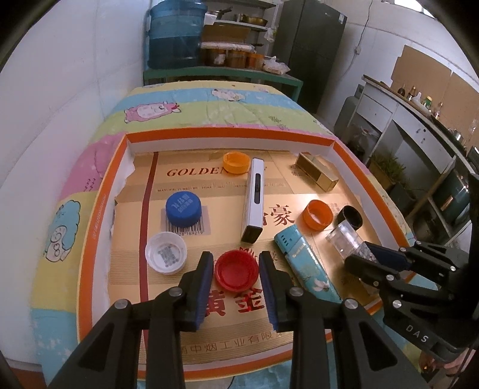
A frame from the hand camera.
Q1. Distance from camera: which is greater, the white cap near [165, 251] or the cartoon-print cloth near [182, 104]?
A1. The cartoon-print cloth is the more distant one.

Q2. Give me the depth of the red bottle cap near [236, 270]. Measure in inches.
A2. That's 5.0 in.

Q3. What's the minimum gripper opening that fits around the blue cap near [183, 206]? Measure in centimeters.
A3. 2.8 cm wide.

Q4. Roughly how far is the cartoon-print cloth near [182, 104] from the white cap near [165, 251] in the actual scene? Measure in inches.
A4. They're about 12.9 in apart.

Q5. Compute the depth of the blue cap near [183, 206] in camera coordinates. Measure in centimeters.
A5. It's about 13.9 cm away.

